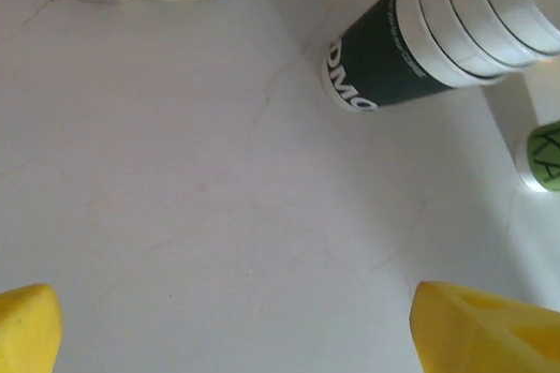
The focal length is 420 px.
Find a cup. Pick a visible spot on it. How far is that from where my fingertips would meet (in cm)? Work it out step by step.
Where the fingertips would meet: pixel (235, 305), depth ≈ 9.4 cm
Cup: pixel (543, 151), depth ≈ 38.6 cm
Forward = object depth - fingertip depth = 38.6 - 9.4 = 29.2 cm
Right of the fingertips ≈ 29.0 cm
Down from the fingertips ≈ -3.2 cm
Total distance = sqrt(forward^2 + right^2 + down^2) = sqrt(29.2^2 + 29.0^2 + (-3.2)^2) = 41.3 cm
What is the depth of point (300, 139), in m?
0.314
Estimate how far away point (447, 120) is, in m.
0.384
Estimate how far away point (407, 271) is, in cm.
33.0
